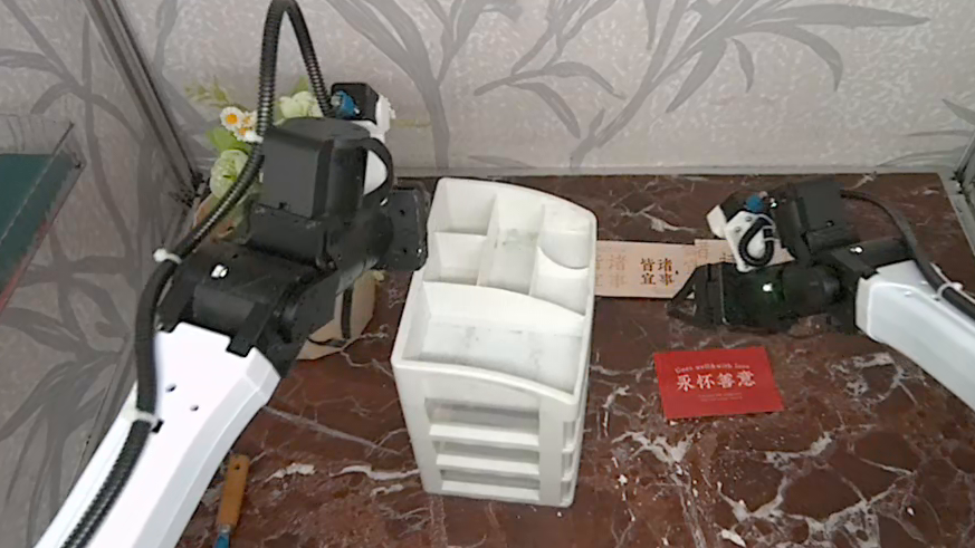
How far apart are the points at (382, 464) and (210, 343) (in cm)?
51.6
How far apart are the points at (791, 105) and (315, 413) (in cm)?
77.6
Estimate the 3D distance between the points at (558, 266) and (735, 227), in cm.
19.2
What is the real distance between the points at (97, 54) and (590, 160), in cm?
68.2
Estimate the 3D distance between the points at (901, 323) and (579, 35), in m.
0.625
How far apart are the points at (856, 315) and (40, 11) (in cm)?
92.1
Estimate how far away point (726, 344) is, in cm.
104.5
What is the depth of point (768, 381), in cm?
101.9
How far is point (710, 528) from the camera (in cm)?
89.5
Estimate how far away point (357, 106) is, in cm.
62.3
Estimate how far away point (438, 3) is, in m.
1.056
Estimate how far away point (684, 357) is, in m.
1.027
